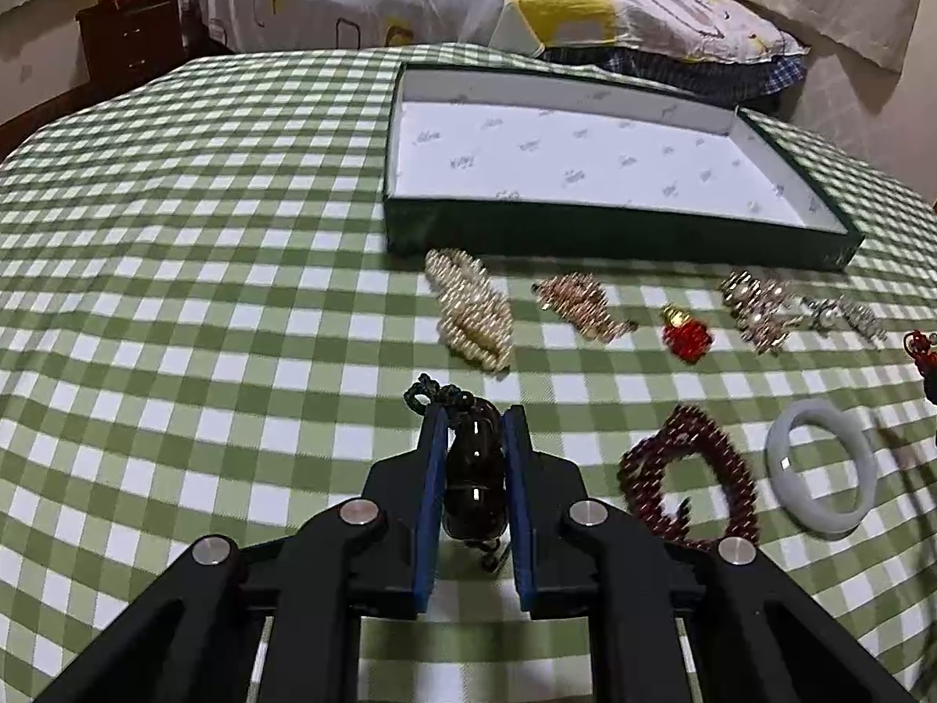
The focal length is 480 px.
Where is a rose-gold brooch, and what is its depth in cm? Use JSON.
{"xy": [581, 304], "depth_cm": 23.0}
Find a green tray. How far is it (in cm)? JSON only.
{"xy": [618, 230], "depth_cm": 24.4}
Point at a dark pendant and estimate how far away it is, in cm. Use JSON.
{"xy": [474, 476], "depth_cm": 10.8}
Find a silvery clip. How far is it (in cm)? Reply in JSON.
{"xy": [849, 319], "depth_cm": 25.0}
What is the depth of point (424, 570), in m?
0.06
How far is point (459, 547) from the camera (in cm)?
14.7
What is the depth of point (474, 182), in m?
0.30
